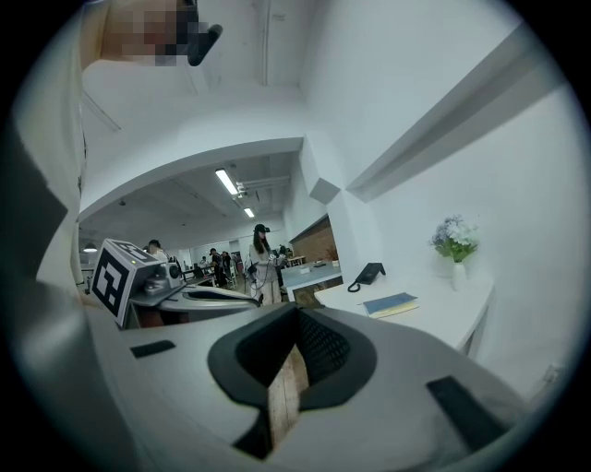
<question>Tell me how far into the scene the point at (265, 320) sits, measured from the camera.
A: 12.4 cm
B: 7.3 cm</question>
<answer>B: 7.3 cm</answer>
<question>How far off is the point at (394, 316) from whoever took this picture?
A: 68.7 cm
B: 42.0 cm</question>
<answer>B: 42.0 cm</answer>
<question>Please identify which of the point at (415, 236) and the point at (348, 253) is nearest the camera.
A: the point at (348, 253)
B: the point at (415, 236)</question>
<answer>B: the point at (415, 236)</answer>
